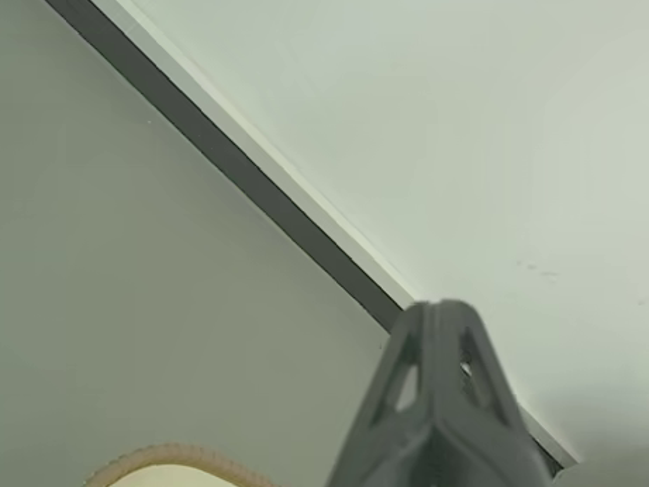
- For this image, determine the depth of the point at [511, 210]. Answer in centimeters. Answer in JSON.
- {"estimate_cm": 67.4}
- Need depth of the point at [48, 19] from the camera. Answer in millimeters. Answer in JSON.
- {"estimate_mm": 694}
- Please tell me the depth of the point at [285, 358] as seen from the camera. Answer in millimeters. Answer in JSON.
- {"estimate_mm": 703}
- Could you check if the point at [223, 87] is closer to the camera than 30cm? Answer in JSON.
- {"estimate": false}
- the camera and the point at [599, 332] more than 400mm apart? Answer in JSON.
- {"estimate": true}
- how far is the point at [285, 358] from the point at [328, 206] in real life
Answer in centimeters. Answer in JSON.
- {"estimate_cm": 16.8}
